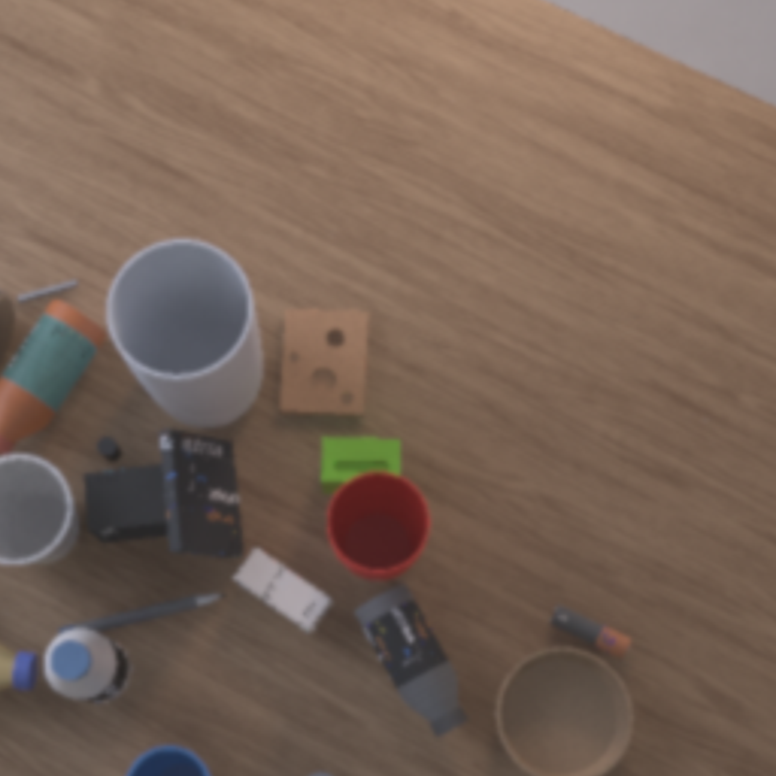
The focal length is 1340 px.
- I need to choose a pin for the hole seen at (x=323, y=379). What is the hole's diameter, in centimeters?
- about 2.2 centimeters
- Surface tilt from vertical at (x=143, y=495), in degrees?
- about 90 deg
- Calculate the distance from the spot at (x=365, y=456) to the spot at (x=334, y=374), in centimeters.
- about 9.9 centimeters
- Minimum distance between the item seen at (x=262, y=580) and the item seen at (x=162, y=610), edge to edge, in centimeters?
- about 1.2 centimeters
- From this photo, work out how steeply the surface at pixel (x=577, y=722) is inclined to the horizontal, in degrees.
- about 0 deg
